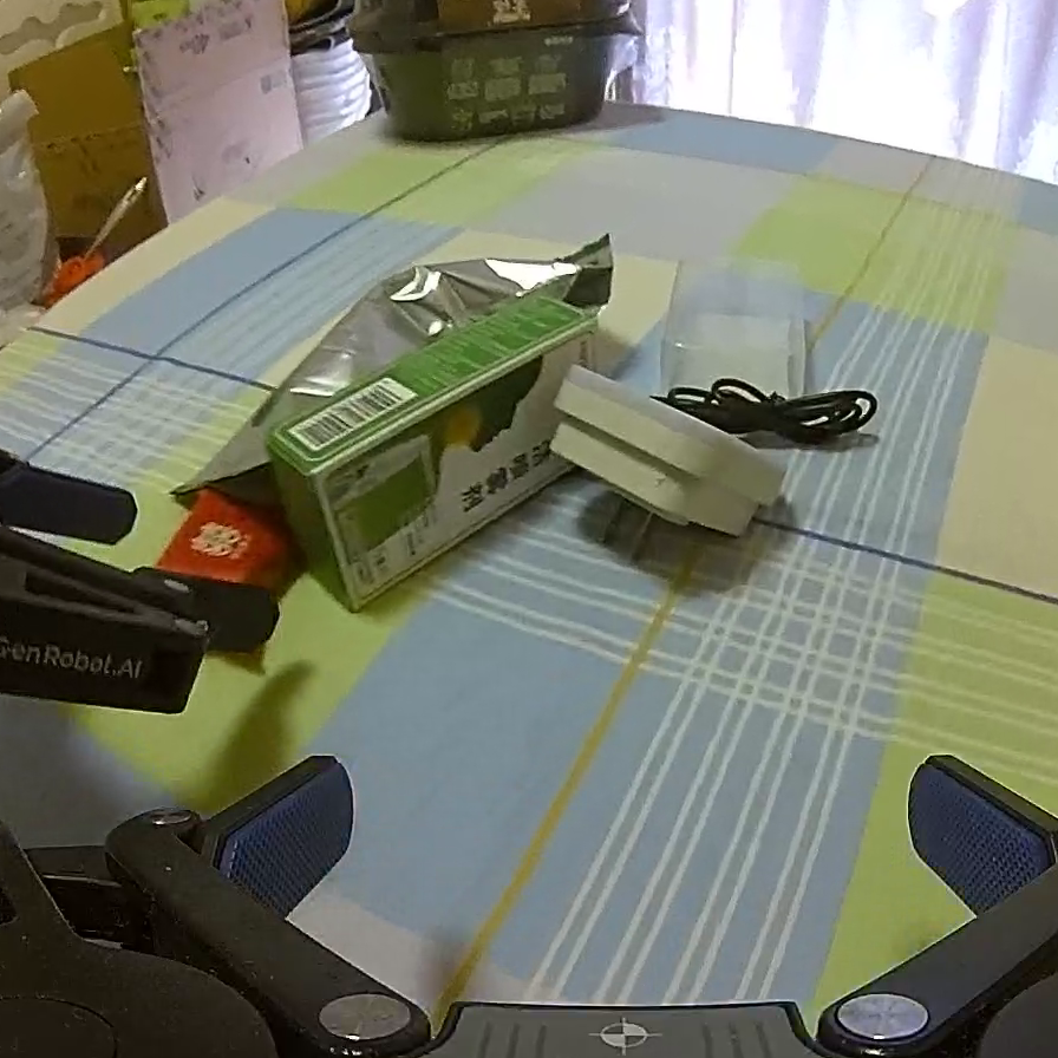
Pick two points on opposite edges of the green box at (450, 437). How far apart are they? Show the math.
Real size ≈ 6.1 cm
Opposite edges: (404, 357), (496, 516)
Size in pixels = √((496 - 404)² + (516 - 357)²) = 184 px
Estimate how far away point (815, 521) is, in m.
0.298
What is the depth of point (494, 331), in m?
0.283
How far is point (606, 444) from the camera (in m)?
0.264
